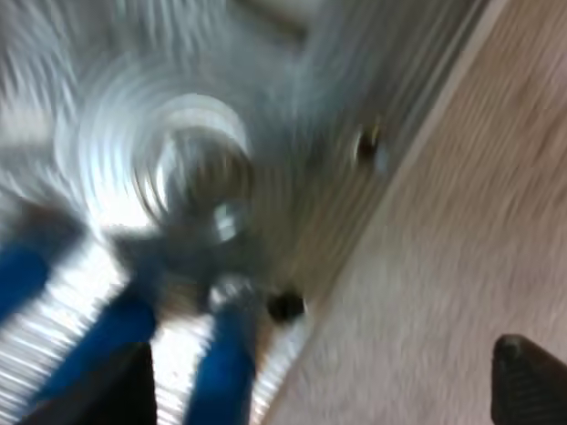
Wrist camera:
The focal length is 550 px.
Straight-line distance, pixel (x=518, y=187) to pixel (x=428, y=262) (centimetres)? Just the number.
4.3
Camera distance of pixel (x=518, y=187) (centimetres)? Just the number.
20.5
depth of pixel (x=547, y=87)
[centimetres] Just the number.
19.6
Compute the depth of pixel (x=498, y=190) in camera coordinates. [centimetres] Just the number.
20.6
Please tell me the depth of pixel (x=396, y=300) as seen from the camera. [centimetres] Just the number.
21.7
